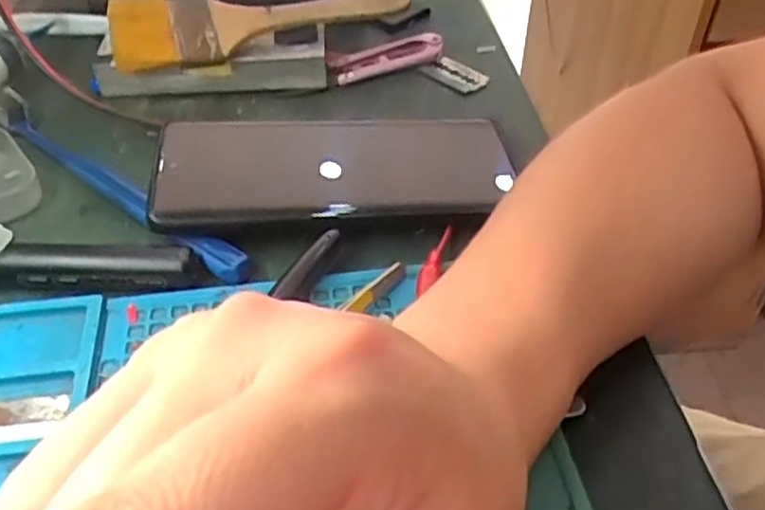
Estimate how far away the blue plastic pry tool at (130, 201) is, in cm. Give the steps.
Edges: (15, 122), (248, 277)
Real size across the view ≈ 12.8 cm
Apparent size = sqrt((248 - 15)^2 + (277 - 122)^2) = 280 px
Focal length ≈ 720 px
Distance from the camera = focal length * real size / apparent size = 720 * 12.8 / 280 = 32.9 cm
